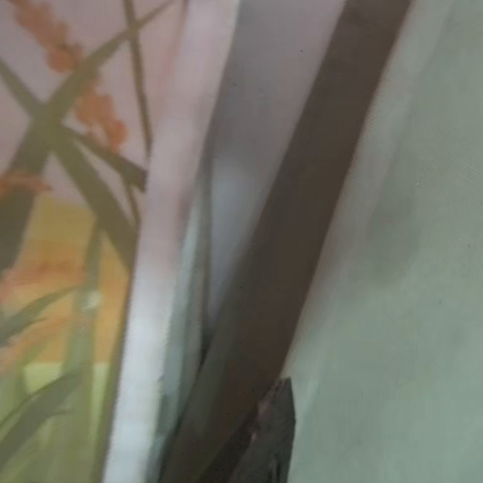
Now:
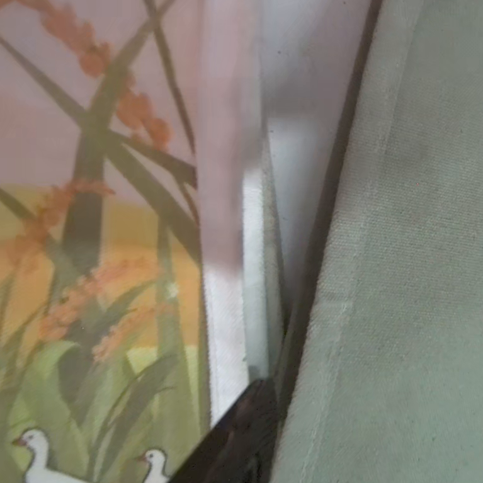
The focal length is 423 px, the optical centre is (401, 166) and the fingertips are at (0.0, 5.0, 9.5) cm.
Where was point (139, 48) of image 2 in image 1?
[112, 52]
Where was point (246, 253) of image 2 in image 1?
[181, 268]
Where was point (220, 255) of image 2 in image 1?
[157, 264]
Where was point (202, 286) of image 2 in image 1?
[128, 297]
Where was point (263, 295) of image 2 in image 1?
[185, 319]
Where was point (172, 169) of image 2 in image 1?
[122, 171]
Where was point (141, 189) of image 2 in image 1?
[82, 188]
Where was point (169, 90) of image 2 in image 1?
[134, 95]
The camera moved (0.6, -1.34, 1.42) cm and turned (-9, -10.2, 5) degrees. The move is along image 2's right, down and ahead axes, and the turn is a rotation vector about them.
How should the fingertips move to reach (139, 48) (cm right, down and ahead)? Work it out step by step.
Same point in image 1: (112, 52)
Lens distortion: small
Corrected for the turn = (112, 52) rotated by (9, 10.2, -5) degrees = (190, 14)
Parallax in x = 190 − 139 = 51 px
Pixels from centre = 190 − 401 = -211 px
Depth = (focal length × move right − pixels from centre × move ahead) / parallax = (423 × 0.6 − (-211) × 1.42) / 51 = (253.8 − (-299.62)) / 51 = 553.42 / 51 = 10.9 cm
Right of the camera = (x − centre x) × depth / focal length = (139 − 401) × 10.9 / 423 = -6.8 cm
Down from the camera = (y − centre y) × depth / focal length = (48 − 166) × 10.9 / 423 = -3.0 cm
From the fingertips = (right, down, depth) − fingertips = (-6.8, -3.0, 10.9) − (0.0, 5.0, 9.5) = (-6.8, -8.0, 1.4) cm
Between the fingers? no
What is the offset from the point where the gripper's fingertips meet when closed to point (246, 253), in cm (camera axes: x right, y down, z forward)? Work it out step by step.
Same point in image 1: (181, 268)
Lens distortion: small
Corrected for the turn = (181, 268) rotated by (9, 10.2, -5) degrees = (280, 209)
Parallax in y = 209 − 253 = -44 px
Pixels from centre = 209 − 166 = 43 px
Depth = (focal length × move down − pixels from centre × move ahead) / parallax = (423 × (-1.34) − 43 × 1.42) / (-44) = (-566.82 − 61.06) / (-44) = -627.88 / (-44) = 14.3 cm
Right of the camera = (x − centre x) × depth / focal length = (246 − 401) × 14.3 / 423 = -5.2 cm
Down from the camera = (y − centre y) × depth / focal length = (253 − 166) × 14.3 / 423 = 2.9 cm
From the fingertips = (right, down, depth) − fingertips = (-5.2, 2.9, 14.3) − (0.0, 5.0, 9.5) = (-5.2, -2.1, 4.8) cm
Between the fingers? no
